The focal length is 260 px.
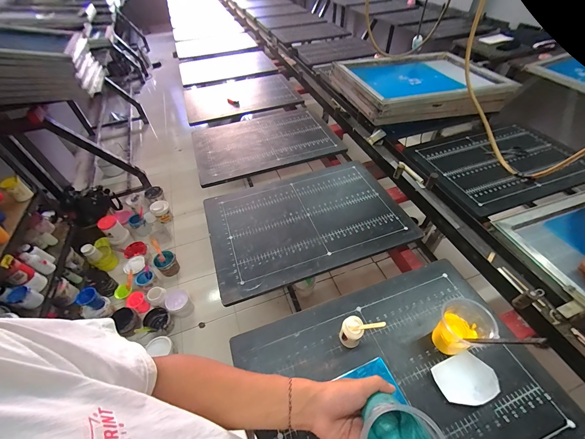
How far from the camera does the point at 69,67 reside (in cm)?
134.7

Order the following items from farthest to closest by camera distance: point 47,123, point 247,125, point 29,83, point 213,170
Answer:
point 47,123 → point 29,83 → point 247,125 → point 213,170

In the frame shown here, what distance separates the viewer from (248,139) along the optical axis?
108.3cm

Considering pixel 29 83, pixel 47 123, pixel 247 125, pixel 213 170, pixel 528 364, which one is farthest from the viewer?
pixel 47 123

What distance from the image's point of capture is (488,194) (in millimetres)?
828

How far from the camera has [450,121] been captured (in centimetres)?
106.6

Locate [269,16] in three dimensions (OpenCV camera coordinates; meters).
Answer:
(-0.192, -1.703, 2.154)

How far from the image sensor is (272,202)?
854mm

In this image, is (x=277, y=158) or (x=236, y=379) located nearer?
(x=236, y=379)

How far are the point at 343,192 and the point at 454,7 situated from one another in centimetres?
206.5

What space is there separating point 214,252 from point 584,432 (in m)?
0.833

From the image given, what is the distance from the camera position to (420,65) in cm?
123.0

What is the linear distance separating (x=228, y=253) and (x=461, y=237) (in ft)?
2.170

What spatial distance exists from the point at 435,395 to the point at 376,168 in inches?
30.75

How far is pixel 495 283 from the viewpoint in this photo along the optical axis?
638mm

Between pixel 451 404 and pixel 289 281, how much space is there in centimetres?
40.6

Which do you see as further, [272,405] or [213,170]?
[213,170]

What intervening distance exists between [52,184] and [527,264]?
2549 millimetres

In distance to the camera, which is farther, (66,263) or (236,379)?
(66,263)

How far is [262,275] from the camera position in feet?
2.248

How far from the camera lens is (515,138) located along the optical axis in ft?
3.246

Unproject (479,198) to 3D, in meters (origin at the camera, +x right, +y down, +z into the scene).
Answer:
(0.598, -0.067, 0.822)

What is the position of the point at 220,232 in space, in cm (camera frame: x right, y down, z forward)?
(-22.0, 3.9, 78.2)
